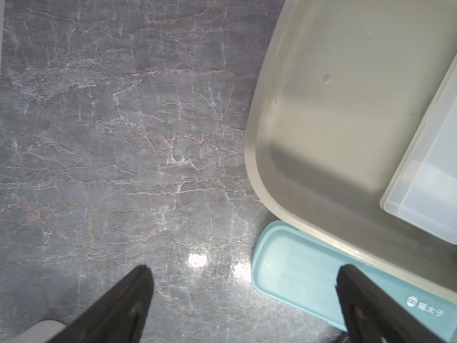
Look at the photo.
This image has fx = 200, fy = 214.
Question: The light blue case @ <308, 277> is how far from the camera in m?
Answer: 0.21

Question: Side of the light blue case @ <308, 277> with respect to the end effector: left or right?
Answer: right

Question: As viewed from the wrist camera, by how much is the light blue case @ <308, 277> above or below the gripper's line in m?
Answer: 0.11 down

